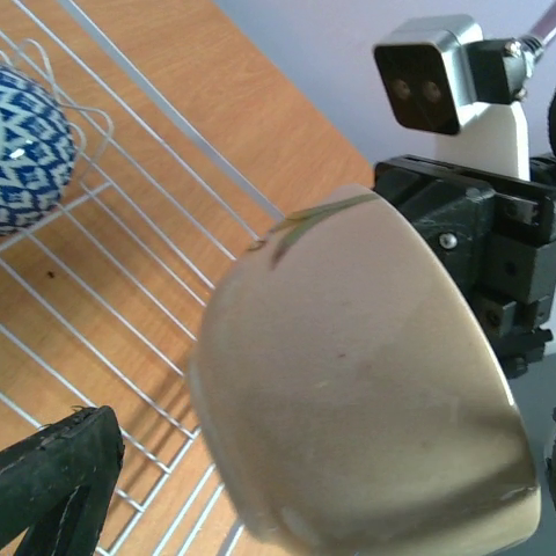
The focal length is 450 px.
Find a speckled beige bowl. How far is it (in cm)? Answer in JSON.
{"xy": [363, 431], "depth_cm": 9.2}
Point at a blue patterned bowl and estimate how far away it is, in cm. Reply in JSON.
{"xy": [19, 151], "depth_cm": 26.1}
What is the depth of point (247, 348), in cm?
10.4
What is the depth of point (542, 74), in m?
0.59
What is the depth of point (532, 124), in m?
0.64
